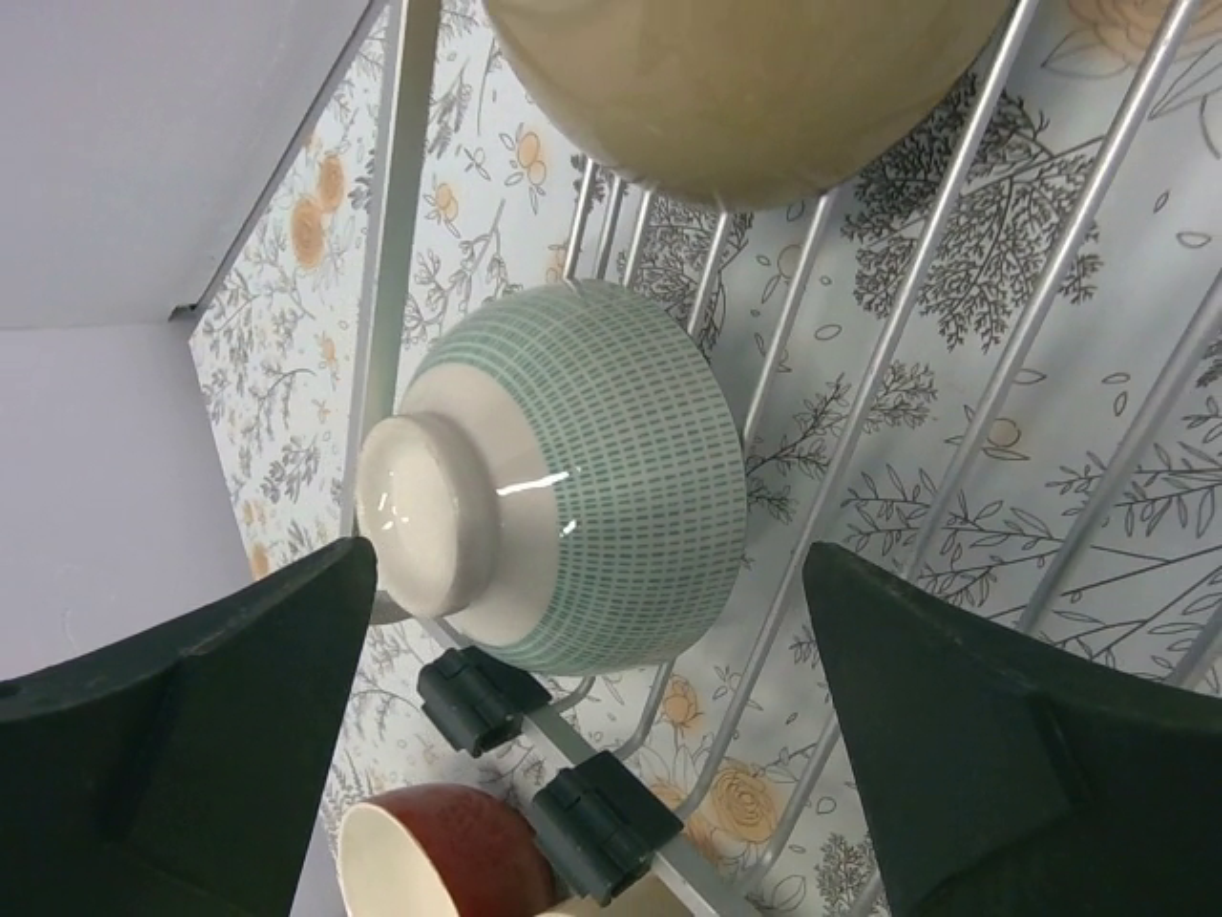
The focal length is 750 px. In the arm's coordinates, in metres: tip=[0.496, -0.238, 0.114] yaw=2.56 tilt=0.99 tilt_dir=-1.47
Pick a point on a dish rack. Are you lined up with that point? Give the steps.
Dish rack: pixel (694, 879)
Going straight down, the gripper lands at: (656, 536)
Offset right in the picture ≈ 0.006 m
Offset up in the picture ≈ -0.089 m
Picture right, in the arm's axes = (cos(yaw), sin(yaw)) = (cos(2.56), sin(2.56)) = (-0.836, 0.549)
Picture up, in the arm's axes = (-sin(yaw), cos(yaw)) = (-0.549, -0.836)
Move = offset right * picture right + offset up * picture up = 0.006 * (-0.836, 0.549) + (-0.089) * (-0.549, -0.836) = (0.044, 0.078) m
Target = tip + move = (0.496, -0.238) + (0.044, 0.078) = (0.540, -0.160) m
Distance to move = sqrt(0.044^2 + 0.078^2) = 0.090 m
Lined up (within 0.02 m)? 0.090 >= 0.02, so no
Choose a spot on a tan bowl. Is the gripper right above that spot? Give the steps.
Tan bowl: pixel (732, 104)
Going straight down, the gripper lands at: (656, 536)
Offset right in the picture ≈ 0.027 m
Offset up in the picture ≈ 0.080 m
Picture right, in the arm's axes = (cos(yaw), sin(yaw)) = (cos(2.56), sin(2.56)) = (-0.836, 0.549)
Picture up, in the arm's axes = (-sin(yaw), cos(yaw)) = (-0.549, -0.836)
Move = offset right * picture right + offset up * picture up = 0.027 * (-0.836, 0.549) + 0.080 * (-0.549, -0.836) = (-0.066, -0.052) m
Target = tip + move = (0.496, -0.238) + (-0.066, -0.052) = (0.430, -0.290) m
Distance to move = sqrt((-0.066)^2 + (-0.052)^2) = 0.084 m
Lined up (within 0.02 m)? 0.084 >= 0.02, so no
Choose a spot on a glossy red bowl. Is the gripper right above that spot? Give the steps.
Glossy red bowl: pixel (430, 849)
Going straight down, the gripper lands at: (656, 536)
Offset right in the picture ≈ -0.134 m
Offset up in the picture ≈ -0.161 m
Picture right, in the arm's axes = (cos(yaw), sin(yaw)) = (cos(2.56), sin(2.56)) = (-0.836, 0.549)
Picture up, in the arm's axes = (-sin(yaw), cos(yaw)) = (-0.549, -0.836)
Move = offset right * picture right + offset up * picture up = -0.134 * (-0.836, 0.549) + (-0.161) * (-0.549, -0.836) = (0.200, 0.061) m
Target = tip + move = (0.496, -0.238) + (0.200, 0.061) = (0.696, -0.177) m
Distance to move = sqrt(0.200^2 + 0.061^2) = 0.209 m
Lined up (within 0.02 m)? 0.209 >= 0.02, so no
